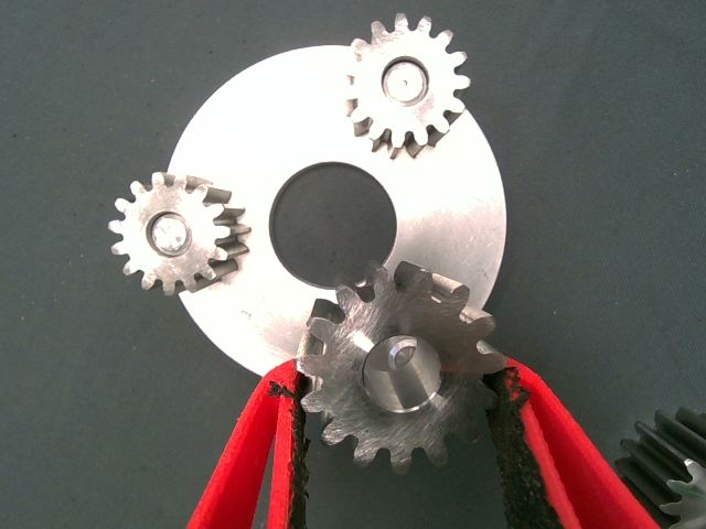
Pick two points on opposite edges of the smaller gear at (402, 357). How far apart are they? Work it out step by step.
Real span ≈ 4.0 cm
Endpoints: (365, 463), (432, 273)
Apparent span = √((432 - 365)² + (463 - 273)²) = 201 px
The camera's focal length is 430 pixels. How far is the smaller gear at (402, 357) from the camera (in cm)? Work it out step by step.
Depth = focal length × real span / apparent span = 430 × 4.0 / 201 = 8.6 cm
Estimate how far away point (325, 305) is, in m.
0.087
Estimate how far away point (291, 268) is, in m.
0.174
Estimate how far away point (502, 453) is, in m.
0.081
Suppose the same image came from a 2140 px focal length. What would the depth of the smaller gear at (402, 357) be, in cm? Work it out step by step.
Depth = focal length × real span / apparent span = 2140 × 4.0 / 201 = 42.6 cm
